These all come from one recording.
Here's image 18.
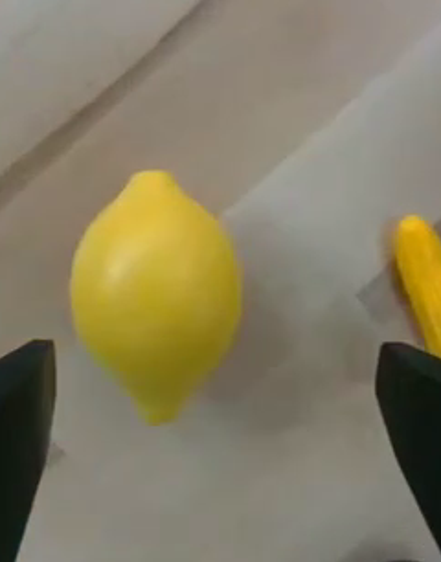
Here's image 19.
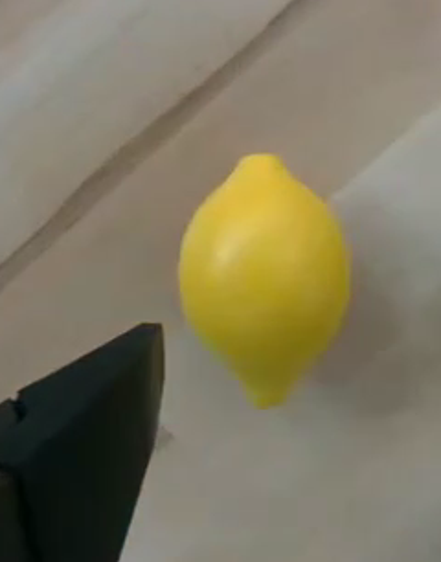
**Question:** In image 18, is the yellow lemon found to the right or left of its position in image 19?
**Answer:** left

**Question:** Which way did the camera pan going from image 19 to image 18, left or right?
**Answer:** right

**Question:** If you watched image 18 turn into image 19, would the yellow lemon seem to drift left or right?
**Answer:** right

